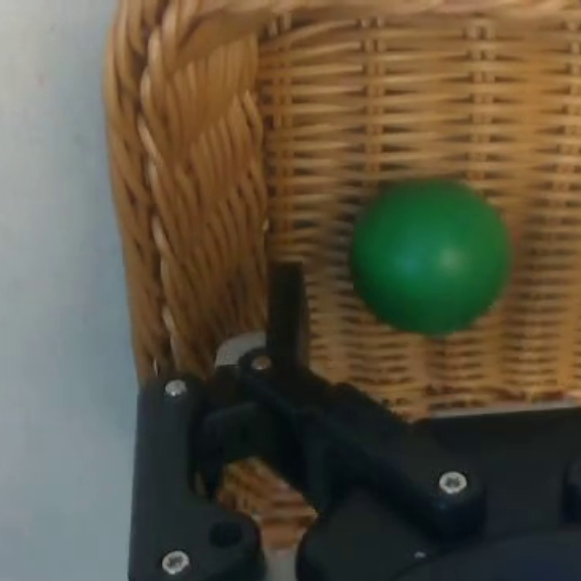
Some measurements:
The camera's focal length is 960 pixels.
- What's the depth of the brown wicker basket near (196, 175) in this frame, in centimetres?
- 24.1 centimetres.
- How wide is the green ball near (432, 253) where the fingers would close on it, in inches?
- The green ball near (432, 253): about 1.8 inches.
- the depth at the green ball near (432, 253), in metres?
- Close to 0.259 metres.
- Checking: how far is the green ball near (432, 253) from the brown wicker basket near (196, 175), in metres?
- About 0.065 metres.
